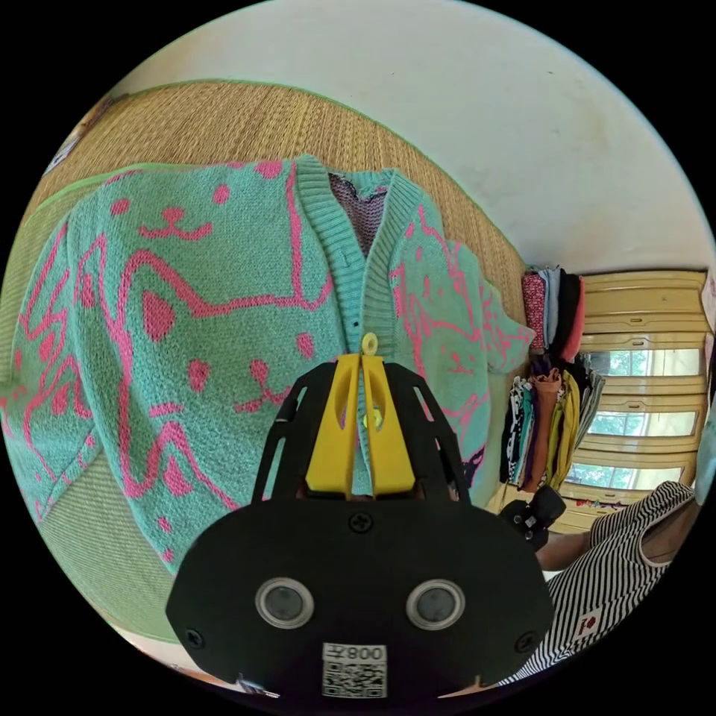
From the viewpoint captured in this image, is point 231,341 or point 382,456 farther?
point 231,341

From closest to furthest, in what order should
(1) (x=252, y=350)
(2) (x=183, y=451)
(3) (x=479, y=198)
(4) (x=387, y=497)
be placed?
(4) (x=387, y=497) → (2) (x=183, y=451) → (1) (x=252, y=350) → (3) (x=479, y=198)

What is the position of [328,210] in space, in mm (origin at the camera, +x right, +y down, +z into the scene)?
(-32, -151, 171)

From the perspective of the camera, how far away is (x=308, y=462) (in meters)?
0.07

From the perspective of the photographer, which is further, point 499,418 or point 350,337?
point 499,418

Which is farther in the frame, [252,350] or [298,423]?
[252,350]

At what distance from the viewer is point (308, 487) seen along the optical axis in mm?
62

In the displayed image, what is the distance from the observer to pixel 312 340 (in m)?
0.18

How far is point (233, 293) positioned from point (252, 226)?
0.204ft

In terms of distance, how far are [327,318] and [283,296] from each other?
0.04 meters

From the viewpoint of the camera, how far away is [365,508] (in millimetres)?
51

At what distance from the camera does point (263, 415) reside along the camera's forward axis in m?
0.15

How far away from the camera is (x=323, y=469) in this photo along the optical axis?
0.07 metres

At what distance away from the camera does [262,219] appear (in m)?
0.14

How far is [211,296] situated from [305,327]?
80mm

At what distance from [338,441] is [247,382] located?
10.1 cm

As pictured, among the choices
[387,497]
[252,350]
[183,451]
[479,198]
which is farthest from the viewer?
[479,198]

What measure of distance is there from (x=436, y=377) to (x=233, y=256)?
0.856ft

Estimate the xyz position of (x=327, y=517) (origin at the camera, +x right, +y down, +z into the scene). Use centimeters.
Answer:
(-0.9, 4.2, 4.8)

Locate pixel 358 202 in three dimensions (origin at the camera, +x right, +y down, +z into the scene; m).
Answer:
(-0.003, -0.186, 0.198)

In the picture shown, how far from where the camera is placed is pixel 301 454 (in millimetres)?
70

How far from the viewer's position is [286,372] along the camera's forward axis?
0.16m

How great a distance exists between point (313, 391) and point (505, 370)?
0.51 meters
